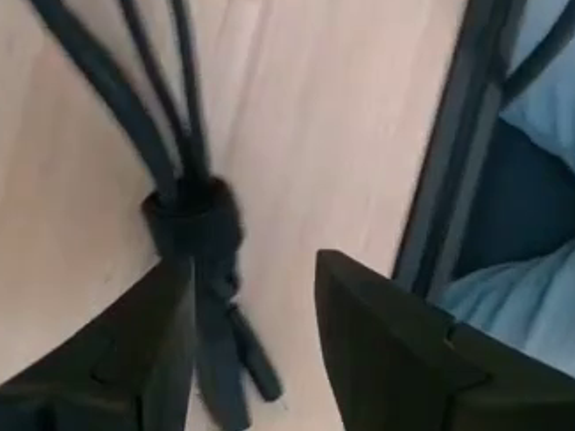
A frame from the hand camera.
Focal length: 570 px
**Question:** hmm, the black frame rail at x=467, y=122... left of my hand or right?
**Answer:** Right.

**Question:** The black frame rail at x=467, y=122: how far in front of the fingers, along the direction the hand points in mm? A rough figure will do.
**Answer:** Approximately 67 mm.

